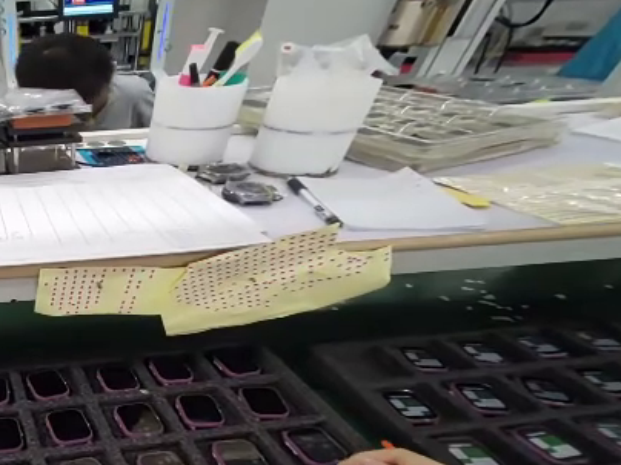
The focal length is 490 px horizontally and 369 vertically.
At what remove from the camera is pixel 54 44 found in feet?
3.039

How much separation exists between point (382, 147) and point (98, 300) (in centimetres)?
39.1

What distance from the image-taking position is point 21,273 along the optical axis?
1.067ft

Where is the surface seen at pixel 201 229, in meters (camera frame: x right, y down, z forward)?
(-0.071, -0.008, 0.421)

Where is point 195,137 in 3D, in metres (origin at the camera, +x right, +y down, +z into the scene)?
(-0.109, -0.141, 0.588)

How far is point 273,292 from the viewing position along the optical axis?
466 millimetres

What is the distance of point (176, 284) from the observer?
1.338 ft

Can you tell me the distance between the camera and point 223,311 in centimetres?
45.6

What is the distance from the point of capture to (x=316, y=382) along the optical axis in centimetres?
57.4

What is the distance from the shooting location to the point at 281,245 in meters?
0.430

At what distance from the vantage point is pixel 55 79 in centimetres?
92.6

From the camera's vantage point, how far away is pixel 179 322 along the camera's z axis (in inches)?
17.44

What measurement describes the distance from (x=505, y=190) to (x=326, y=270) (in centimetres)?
20.5

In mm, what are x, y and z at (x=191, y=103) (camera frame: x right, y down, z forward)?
(-107, -176, 559)
